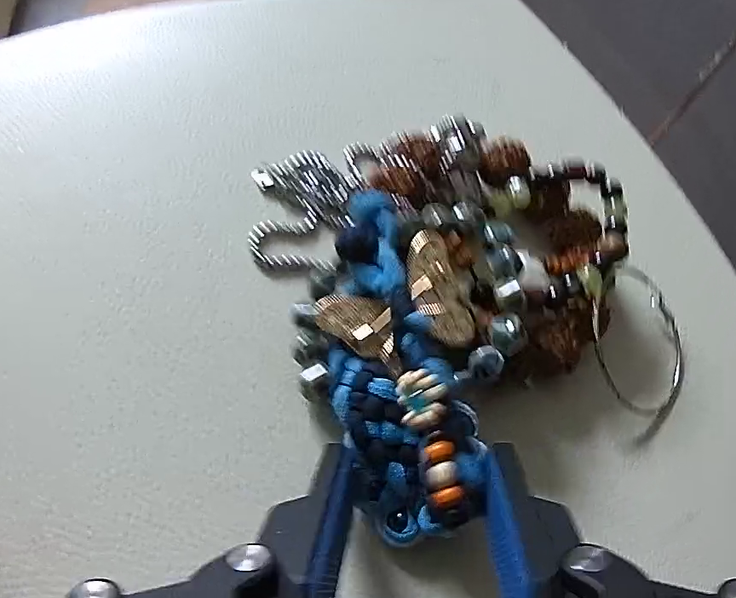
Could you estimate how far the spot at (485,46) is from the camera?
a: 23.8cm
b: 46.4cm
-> a
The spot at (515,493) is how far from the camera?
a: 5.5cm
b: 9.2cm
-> b
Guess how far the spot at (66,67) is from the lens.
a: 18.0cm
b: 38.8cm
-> a
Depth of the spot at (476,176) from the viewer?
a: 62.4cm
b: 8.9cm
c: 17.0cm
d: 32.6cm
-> c
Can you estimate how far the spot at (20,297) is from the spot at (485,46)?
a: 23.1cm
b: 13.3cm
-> a
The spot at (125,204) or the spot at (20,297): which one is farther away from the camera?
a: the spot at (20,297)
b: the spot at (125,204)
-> b
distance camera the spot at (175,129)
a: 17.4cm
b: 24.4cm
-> a
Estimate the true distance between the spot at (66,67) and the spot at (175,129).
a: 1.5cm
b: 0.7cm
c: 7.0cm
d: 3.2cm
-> c
